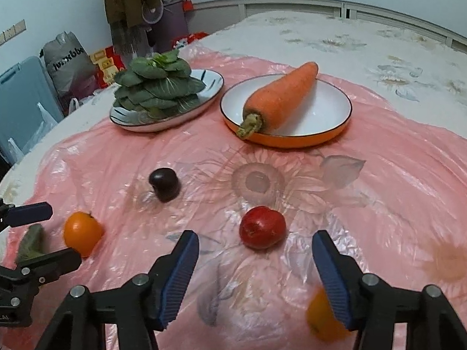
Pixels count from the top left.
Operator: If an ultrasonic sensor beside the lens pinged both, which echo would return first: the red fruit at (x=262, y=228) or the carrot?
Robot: The red fruit
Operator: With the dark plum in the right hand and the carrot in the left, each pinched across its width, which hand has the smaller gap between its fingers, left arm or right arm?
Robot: Right arm
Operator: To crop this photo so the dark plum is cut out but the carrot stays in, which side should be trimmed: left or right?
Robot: Left
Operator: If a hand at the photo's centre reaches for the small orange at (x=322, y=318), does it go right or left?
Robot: Right
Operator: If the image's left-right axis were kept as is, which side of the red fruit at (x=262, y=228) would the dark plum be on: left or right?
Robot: Left
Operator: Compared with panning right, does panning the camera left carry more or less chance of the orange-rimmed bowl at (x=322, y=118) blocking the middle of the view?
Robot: Less
